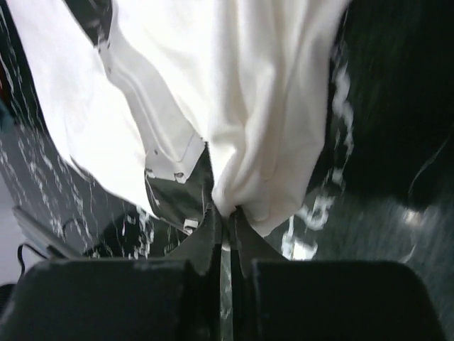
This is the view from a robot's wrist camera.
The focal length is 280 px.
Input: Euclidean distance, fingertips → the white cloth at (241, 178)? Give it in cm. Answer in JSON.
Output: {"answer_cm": 3.6}
